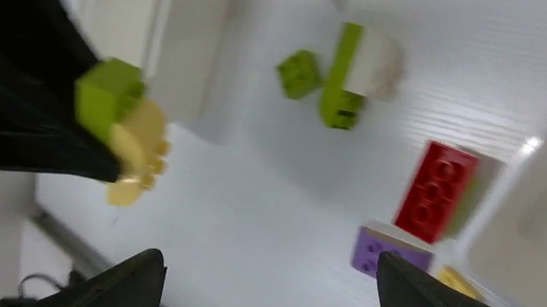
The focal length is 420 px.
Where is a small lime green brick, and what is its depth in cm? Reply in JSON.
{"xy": [109, 91], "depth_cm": 20.3}
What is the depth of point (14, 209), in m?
0.76
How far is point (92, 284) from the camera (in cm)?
10.7
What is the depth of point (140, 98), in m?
0.22
